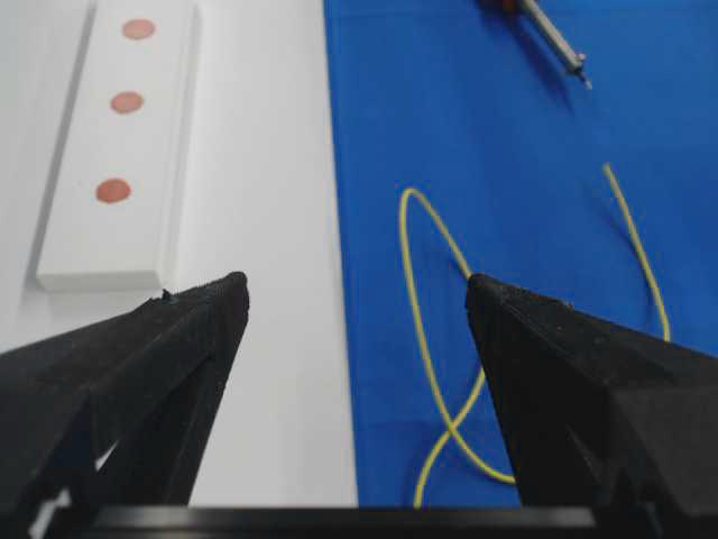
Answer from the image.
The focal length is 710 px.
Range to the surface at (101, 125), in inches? 14.8
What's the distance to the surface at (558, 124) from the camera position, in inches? 16.6
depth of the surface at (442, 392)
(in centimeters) 31.6
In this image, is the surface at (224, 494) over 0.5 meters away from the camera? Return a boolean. false
